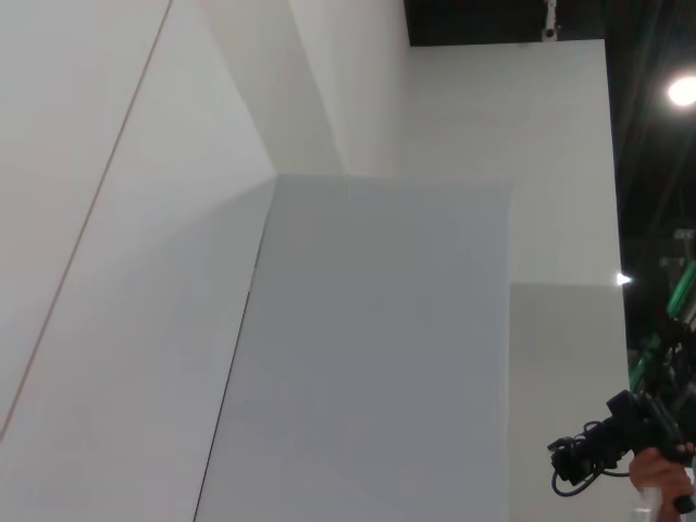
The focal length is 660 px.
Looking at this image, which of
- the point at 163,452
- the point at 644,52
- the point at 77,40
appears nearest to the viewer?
the point at 77,40

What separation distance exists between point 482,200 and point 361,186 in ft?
0.64

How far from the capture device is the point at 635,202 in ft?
16.29

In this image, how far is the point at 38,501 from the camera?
541mm

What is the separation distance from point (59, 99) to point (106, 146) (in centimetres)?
7.5

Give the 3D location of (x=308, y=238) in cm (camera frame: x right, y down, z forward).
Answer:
(-5.1, -4.0, 103.6)

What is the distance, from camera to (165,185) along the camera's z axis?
748 mm

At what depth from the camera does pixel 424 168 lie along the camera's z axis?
2.34 m

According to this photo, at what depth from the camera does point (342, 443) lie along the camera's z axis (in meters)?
0.86

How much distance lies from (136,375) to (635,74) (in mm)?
4224

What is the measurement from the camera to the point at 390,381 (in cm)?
90.2

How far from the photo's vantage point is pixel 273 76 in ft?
3.65

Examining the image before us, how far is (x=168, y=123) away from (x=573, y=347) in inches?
59.47

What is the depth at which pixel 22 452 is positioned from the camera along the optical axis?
1.714 ft

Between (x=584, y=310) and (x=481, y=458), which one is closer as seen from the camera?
(x=481, y=458)

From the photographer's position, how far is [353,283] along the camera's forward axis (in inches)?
38.89

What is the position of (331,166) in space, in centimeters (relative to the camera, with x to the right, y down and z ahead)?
(-2.1, -21.8, 148.6)

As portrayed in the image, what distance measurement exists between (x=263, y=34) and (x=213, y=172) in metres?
0.32

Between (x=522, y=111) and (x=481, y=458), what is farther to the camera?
(x=522, y=111)

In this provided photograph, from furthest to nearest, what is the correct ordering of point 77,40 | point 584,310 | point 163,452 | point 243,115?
point 584,310 > point 243,115 > point 163,452 > point 77,40

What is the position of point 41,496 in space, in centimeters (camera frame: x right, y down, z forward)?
(-24.3, 19.0, 54.5)

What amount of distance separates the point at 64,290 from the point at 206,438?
34.5 centimetres
